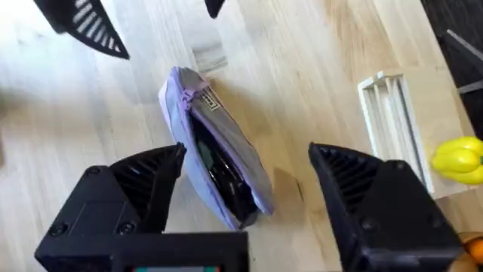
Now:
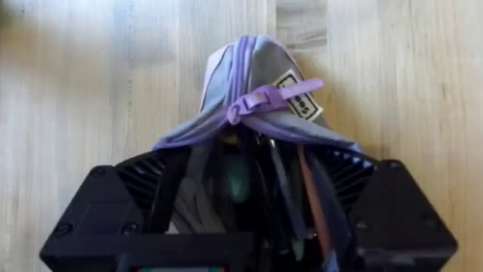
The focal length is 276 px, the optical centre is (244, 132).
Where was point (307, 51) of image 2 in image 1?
[218, 71]
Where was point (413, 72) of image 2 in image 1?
[279, 69]
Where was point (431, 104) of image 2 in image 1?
[294, 84]
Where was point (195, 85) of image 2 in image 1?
[154, 108]
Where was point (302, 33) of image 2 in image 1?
[212, 61]
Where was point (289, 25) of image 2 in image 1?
[203, 58]
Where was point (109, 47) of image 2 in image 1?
[87, 99]
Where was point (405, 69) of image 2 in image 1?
[275, 68]
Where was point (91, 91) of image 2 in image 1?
[81, 131]
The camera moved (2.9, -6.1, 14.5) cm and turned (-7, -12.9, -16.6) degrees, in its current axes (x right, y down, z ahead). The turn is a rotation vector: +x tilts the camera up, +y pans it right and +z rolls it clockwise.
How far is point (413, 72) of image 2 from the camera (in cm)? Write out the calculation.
In image 1: (279, 69)
Lens distortion: small
With the camera's turn undone = (279, 69) rotated by (7, 12.9, 16.6) degrees = (371, 51)
Shift in x = 371 - 413 = -42 px
Pixels from centre = 371 - 244 = 127 px
Depth = (focal length · move right - pixels from centre · move ahead) / shift = (276 · 2.9 - 127 · 14.5) / (-42) = (800.4 - 1841.5) / (-42) = -1041.1 / (-42) = 24.8 cm
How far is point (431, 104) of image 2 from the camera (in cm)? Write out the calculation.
In image 1: (294, 84)
Lens distortion: small
With the camera's turn undone = (294, 84) rotated by (7, 12.9, 16.6) degrees = (382, 71)
Shift in x = 382 - 431 = -49 px
Pixels from centre = 382 - 244 = 138 px
Depth = (focal length · move right - pixels from centre · move ahead) / shift = (276 · 2.9 - 138 · 14.5) / (-49) = (800.4 - 2001) / (-49) = -1200.6 / (-49) = 24.5 cm
